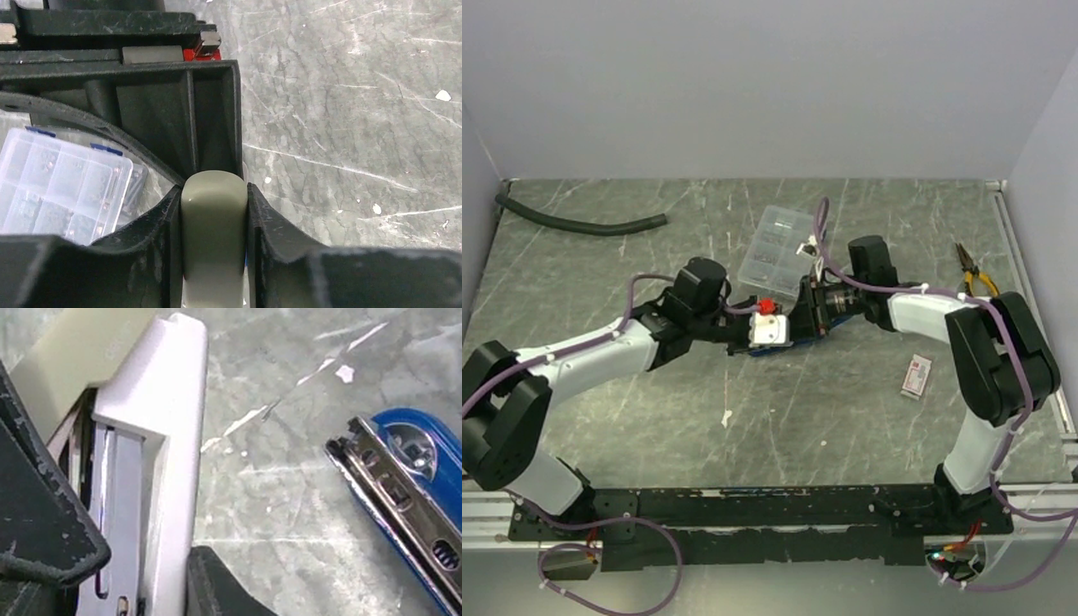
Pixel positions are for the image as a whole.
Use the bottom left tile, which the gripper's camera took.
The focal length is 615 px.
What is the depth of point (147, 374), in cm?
16.0
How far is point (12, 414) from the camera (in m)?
0.124
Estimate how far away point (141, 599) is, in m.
0.144
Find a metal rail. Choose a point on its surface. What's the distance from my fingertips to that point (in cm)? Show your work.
Where the fingertips would meet: pixel (128, 559), depth: about 14.9 cm
Metal rail: pixel (461, 541), depth: about 16.0 cm
Ahead = object depth - fingertip depth = 16.0 - 14.9 = 1.1 cm
Right of the fingertips: about 8.7 cm
Down from the fingertips: about -0.3 cm
Total distance = sqrt(ahead^2 + right^2 + down^2) = sqrt(1.1^2 + 8.7^2 + (-0.3)^2) = 8.8 cm
